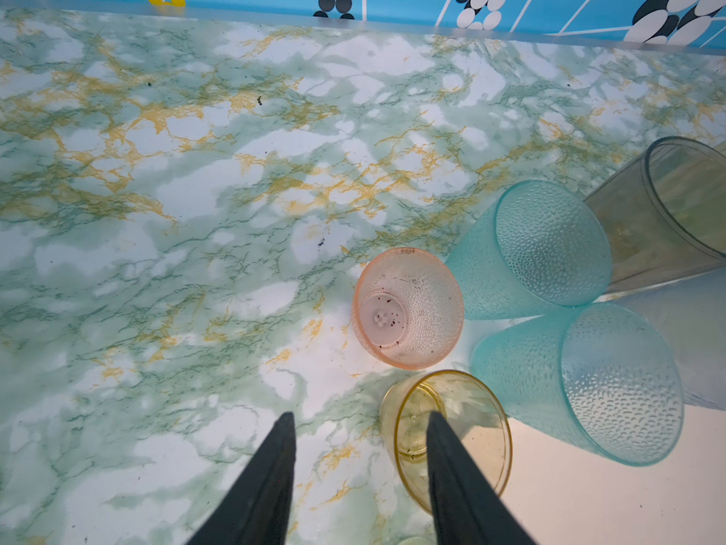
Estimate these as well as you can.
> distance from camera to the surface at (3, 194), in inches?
The camera is 9.4 in from the surface at (3, 194).
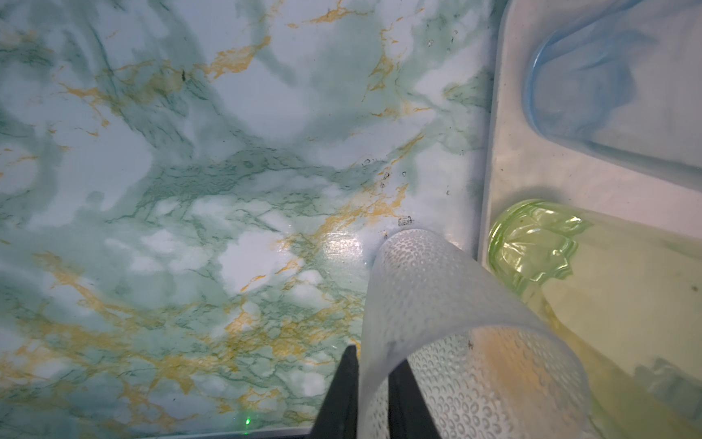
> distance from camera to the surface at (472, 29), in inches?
The camera is 5.3 in from the surface at (472, 29).
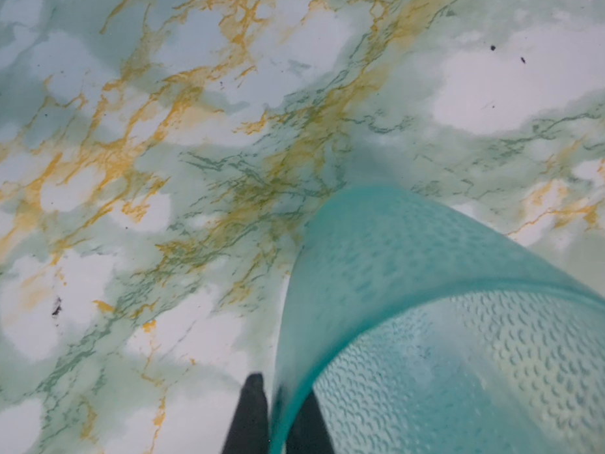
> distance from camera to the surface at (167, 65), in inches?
The camera is 7.1 in from the surface at (167, 65).
